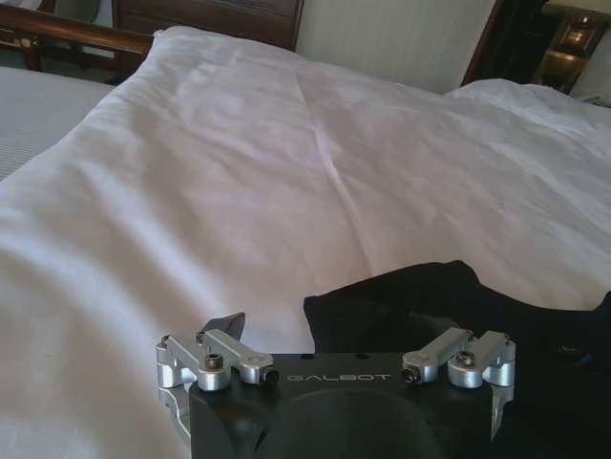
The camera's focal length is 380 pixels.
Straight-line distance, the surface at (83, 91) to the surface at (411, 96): eighty-nine centimetres.
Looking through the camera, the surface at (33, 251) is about twenty-three centimetres away.
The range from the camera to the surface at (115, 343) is nineteen centimetres.
